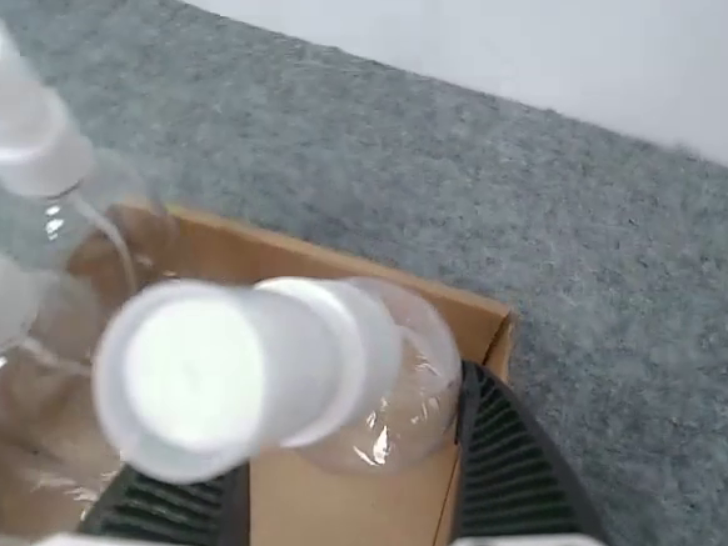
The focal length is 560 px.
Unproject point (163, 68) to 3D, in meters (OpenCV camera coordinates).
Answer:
(-0.119, -0.122, 0.340)

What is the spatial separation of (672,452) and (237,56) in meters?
0.31

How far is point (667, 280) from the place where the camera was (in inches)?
10.41

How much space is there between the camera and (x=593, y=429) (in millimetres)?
227

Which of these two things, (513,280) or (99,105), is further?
(99,105)

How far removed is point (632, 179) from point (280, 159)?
7.36 inches

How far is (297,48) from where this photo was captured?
34.2cm

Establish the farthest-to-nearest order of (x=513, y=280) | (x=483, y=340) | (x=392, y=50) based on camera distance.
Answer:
(x=392, y=50) > (x=513, y=280) > (x=483, y=340)

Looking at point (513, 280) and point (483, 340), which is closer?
point (483, 340)

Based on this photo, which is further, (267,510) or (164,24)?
(164,24)

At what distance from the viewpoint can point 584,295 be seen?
10.22 inches

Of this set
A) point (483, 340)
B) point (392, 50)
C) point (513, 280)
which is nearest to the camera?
point (483, 340)

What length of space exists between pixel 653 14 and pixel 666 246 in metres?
0.11

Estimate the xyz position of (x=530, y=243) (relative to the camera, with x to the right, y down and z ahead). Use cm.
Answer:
(8.2, -1.5, 27.5)

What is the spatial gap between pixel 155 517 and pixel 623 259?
247mm

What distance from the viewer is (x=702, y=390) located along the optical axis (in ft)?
0.78

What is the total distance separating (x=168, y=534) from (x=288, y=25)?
0.31 metres

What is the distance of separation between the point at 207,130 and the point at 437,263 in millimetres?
149

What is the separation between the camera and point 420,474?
0.715 ft

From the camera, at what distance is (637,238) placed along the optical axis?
0.28m

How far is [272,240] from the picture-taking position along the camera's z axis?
0.21 m

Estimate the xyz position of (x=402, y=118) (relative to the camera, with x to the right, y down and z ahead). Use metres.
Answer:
(0.022, -0.088, 0.321)

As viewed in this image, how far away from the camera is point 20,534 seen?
0.670 feet
